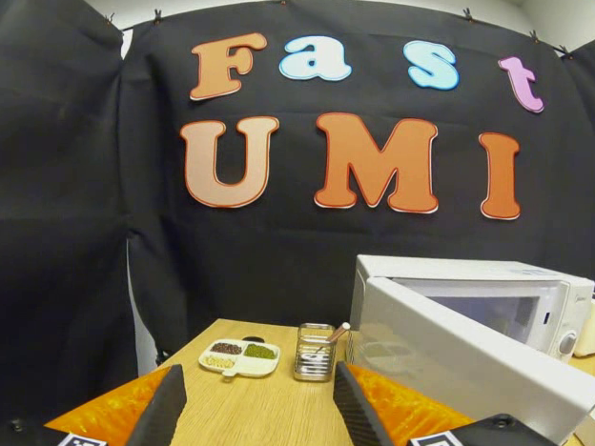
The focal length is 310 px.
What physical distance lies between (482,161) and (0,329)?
1.400 meters

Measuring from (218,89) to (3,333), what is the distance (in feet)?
3.365

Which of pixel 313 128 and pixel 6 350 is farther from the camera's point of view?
pixel 313 128

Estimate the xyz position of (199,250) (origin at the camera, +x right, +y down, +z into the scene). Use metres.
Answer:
(-0.305, 0.096, 0.915)

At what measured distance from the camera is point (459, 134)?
2.707ft

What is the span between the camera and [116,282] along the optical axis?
85.9cm

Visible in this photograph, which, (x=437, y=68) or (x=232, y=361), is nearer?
(x=232, y=361)

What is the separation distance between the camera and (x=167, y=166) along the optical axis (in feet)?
3.133

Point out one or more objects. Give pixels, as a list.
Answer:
- microwave (465, 312)

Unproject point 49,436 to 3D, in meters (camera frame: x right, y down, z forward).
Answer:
(-0.072, 0.074, 0.045)

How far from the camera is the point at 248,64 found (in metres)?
0.905

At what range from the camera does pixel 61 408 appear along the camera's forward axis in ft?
1.621

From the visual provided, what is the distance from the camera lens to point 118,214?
918 millimetres

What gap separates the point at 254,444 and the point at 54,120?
0.993m

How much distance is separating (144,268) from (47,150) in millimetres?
569

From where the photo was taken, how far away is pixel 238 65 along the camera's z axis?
0.909m

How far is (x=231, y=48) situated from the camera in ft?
3.021
